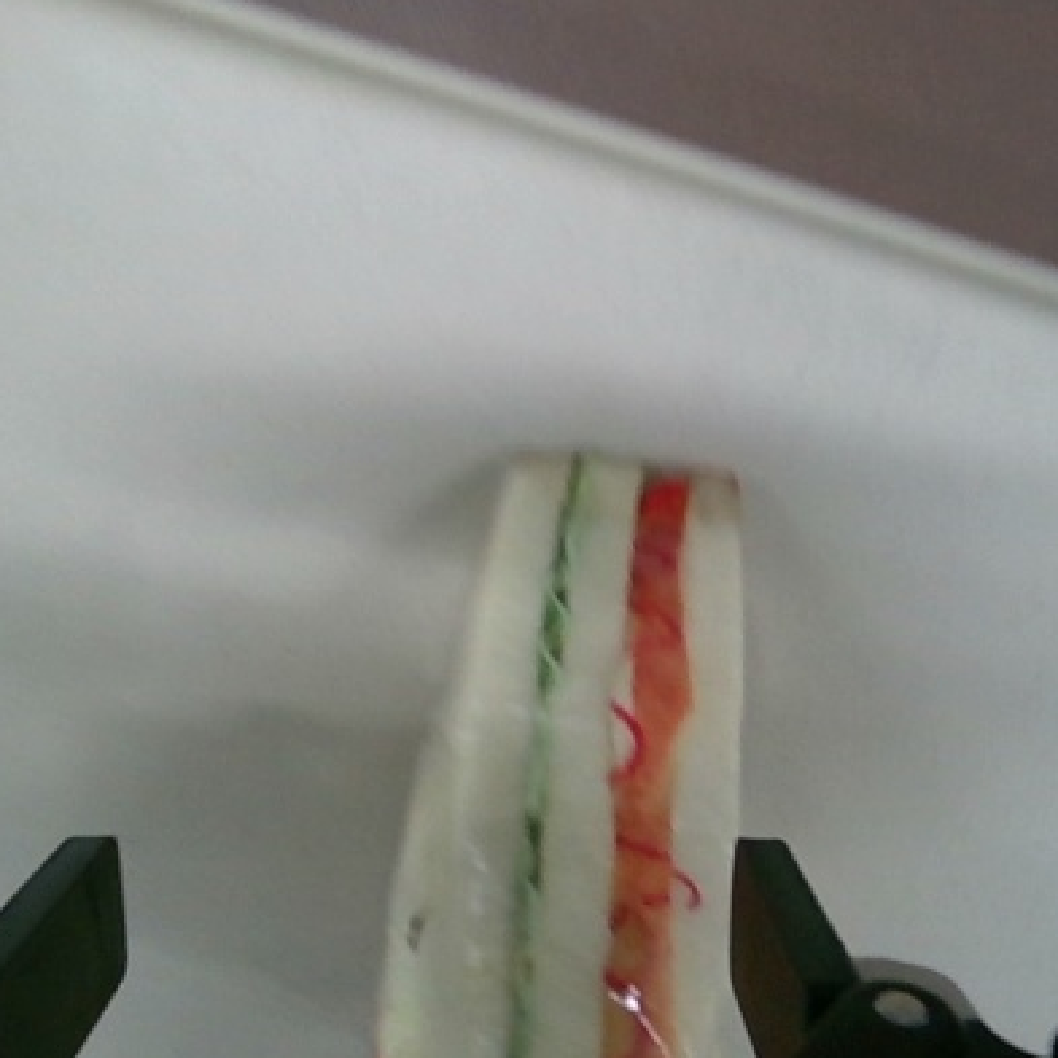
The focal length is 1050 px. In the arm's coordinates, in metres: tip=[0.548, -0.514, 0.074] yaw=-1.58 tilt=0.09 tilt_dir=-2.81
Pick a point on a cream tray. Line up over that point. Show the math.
Cream tray: at (130, 345)
Where the gripper would land: (437, 824)
Offset right in the picture ≈ -0.063 m
Offset up in the picture ≈ 0.073 m
Picture right, in the arm's axes = (cos(yaw), sin(yaw)) = (cos(-1.58), sin(-1.58)) = (-0.009, -1.000)
Picture up, in the arm's axes = (-sin(yaw), cos(yaw)) = (1.000, -0.009)
Move = offset right × picture right + offset up × picture up = -0.063 × (-0.009, -1.000) + 0.073 × (1.000, -0.009) = (0.074, 0.062) m
Target = tip + move = (0.548, -0.514) + (0.074, 0.062) = (0.622, -0.452) m
Length of the move = √(0.074² + 0.062²) = 0.097 m
Lined up already (within 0.02 m)? 0.097 ≥ 0.02, so no
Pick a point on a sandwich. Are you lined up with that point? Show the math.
Sandwich: at (574, 803)
Where the gripper would land: (437, 824)
Offset right in the picture ≈ 0.022 m
Offset up in the picture ≈ 0.003 m
Picture right, in the arm's axes = (cos(yaw), sin(yaw)) = (cos(-1.58), sin(-1.58)) = (-0.009, -1.000)
Picture up, in the arm's axes = (-sin(yaw), cos(yaw)) = (1.000, -0.009)
Move = offset right × picture right + offset up × picture up = 0.022 × (-0.009, -1.000) + 0.003 × (1.000, -0.009) = (0.003, -0.022) m
Target = tip + move = (0.548, -0.514) + (0.003, -0.022) = (0.551, -0.536) m
Length of the move = √(0.003² + (-0.022)²) = 0.022 m
Lined up (within 0.02 m)? 0.022 ≥ 0.02, so no
